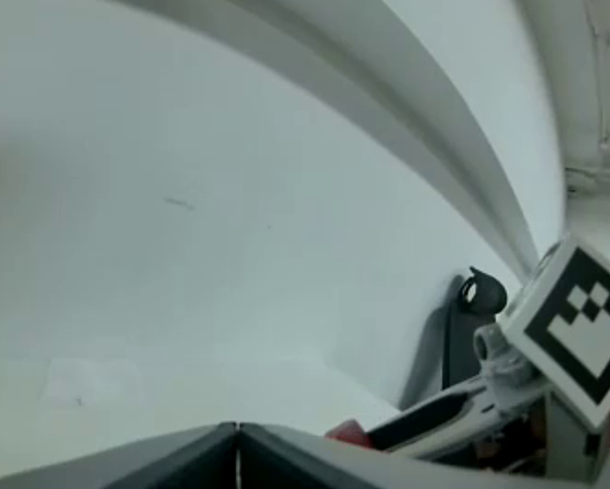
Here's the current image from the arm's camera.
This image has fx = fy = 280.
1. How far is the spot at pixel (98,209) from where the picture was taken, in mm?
316
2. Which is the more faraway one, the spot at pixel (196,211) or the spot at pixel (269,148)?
spot at pixel (269,148)
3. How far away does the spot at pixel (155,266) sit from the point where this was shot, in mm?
377
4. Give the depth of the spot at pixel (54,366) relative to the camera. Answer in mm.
268
